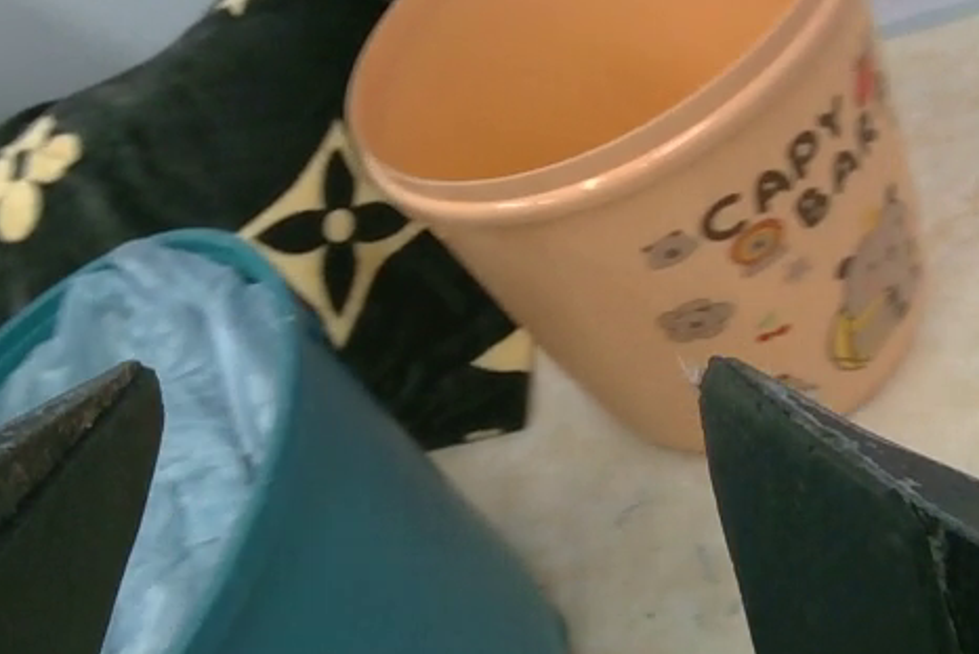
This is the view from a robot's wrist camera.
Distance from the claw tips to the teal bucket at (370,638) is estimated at 7 inches.
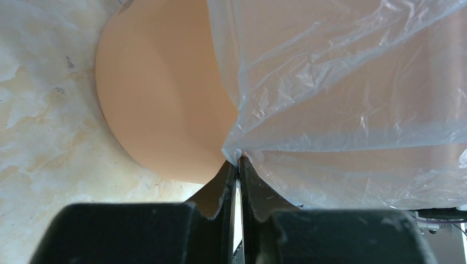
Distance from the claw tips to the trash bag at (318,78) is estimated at 3 inches.
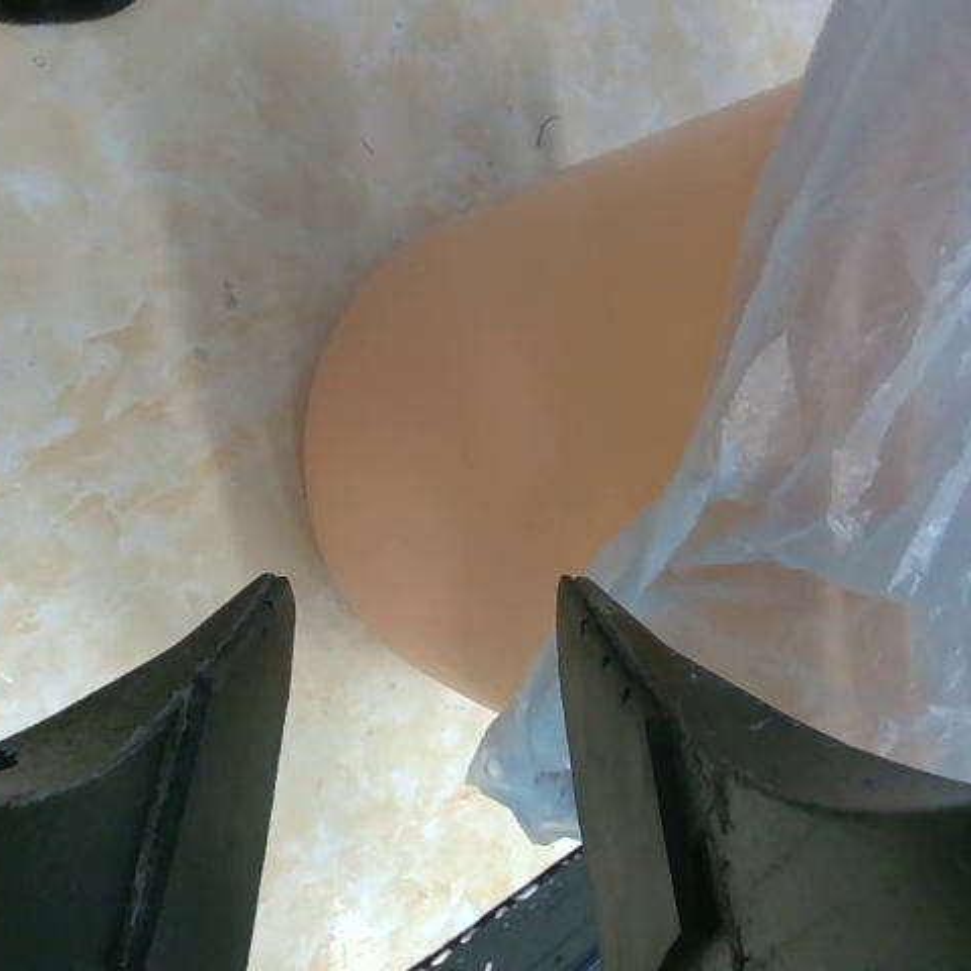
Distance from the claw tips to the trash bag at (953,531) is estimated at 3 inches.
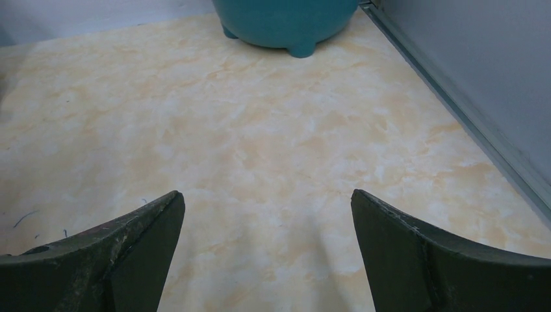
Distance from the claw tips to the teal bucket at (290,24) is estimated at 10 inches.
